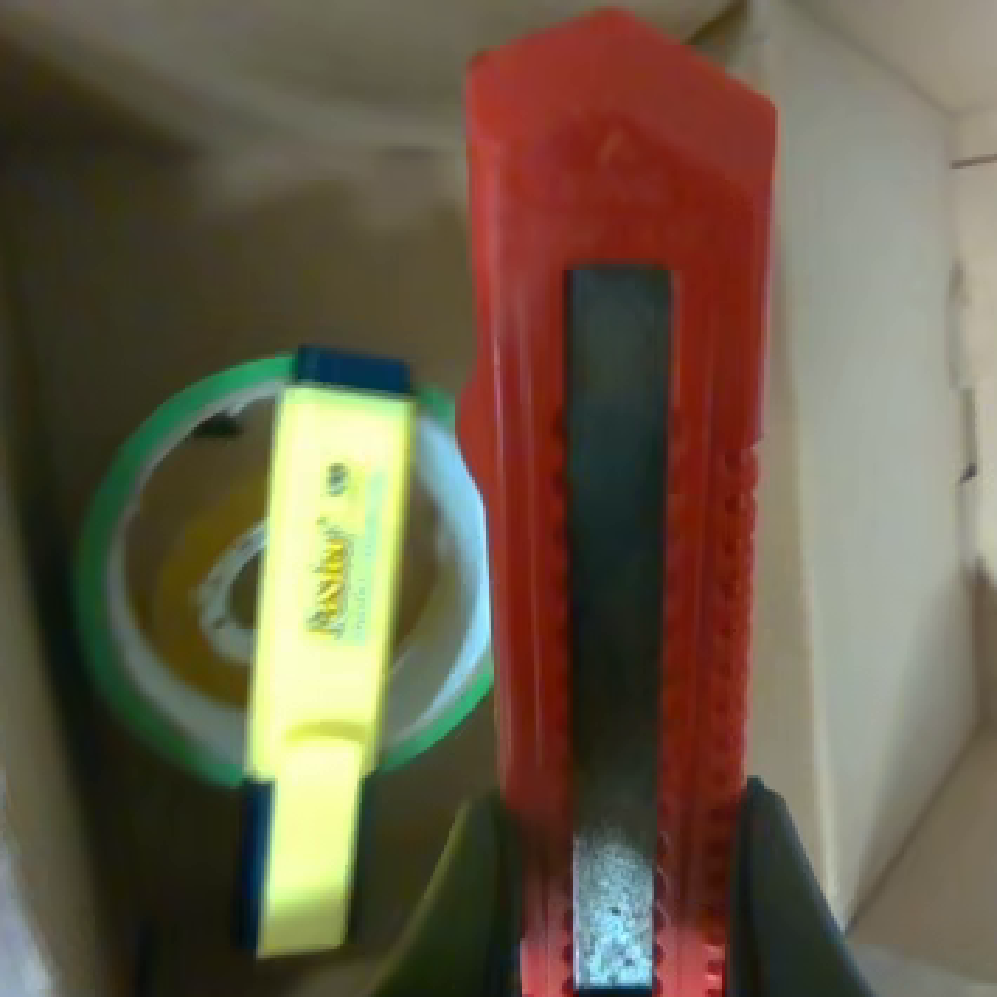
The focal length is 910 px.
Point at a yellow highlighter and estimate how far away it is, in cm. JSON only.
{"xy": [344, 436], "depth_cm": 17.2}
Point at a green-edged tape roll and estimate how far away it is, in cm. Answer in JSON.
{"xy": [195, 728], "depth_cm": 19.0}
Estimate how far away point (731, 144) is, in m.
0.07
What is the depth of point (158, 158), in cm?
21.3
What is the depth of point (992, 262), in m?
0.28
